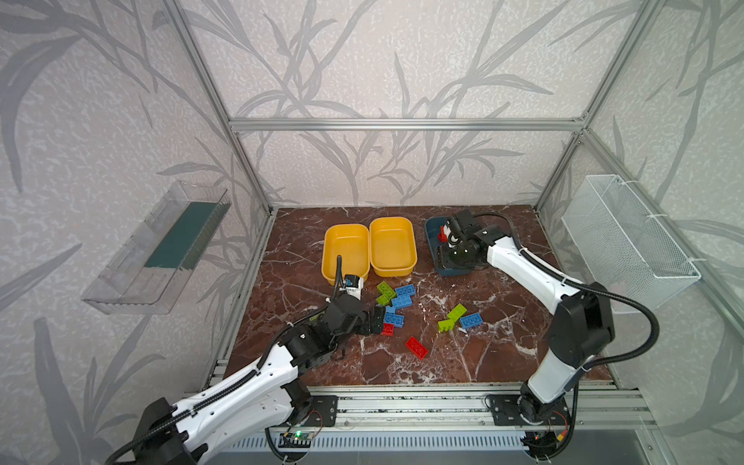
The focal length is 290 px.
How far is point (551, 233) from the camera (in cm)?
119.2
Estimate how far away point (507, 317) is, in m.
0.920
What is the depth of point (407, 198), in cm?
124.6
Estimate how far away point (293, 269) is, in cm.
103.6
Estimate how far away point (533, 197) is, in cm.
124.1
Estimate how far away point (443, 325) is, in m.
0.879
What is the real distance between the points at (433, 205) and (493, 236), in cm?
64.1
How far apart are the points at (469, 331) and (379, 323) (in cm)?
34.5
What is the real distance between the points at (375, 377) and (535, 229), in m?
0.841
